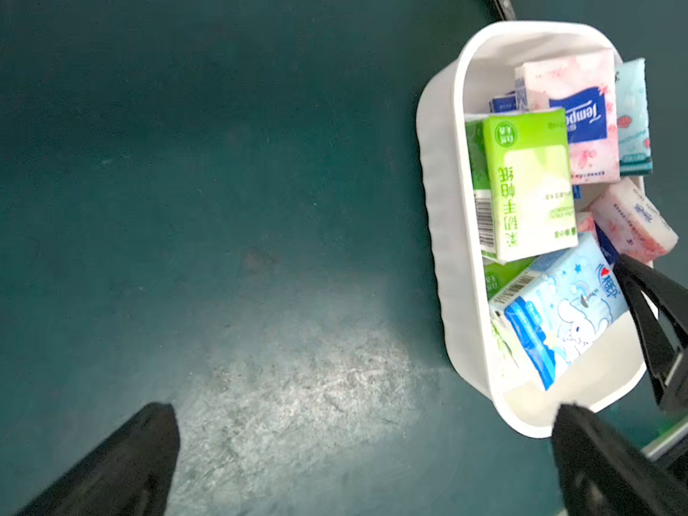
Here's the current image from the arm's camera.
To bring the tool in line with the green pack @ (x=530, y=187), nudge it right.
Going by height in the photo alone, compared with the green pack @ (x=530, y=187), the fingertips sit lower.
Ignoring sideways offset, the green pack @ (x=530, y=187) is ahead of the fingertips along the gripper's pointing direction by 0.130 metres.
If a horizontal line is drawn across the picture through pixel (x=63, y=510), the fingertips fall above it.
